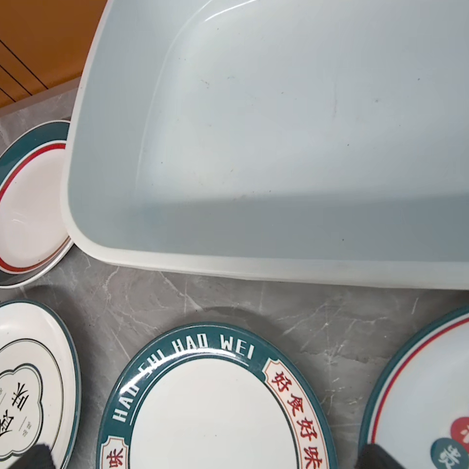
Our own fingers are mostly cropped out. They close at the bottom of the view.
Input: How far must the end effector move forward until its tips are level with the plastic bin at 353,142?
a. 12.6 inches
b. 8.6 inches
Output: b. 8.6 inches
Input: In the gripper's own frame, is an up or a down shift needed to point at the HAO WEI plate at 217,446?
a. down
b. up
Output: a. down
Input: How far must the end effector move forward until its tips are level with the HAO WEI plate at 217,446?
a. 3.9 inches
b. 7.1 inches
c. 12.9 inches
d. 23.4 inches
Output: a. 3.9 inches
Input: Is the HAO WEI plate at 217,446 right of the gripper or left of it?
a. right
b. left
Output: a. right
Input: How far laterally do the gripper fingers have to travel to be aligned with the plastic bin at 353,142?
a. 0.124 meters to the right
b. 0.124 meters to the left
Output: a. 0.124 meters to the right
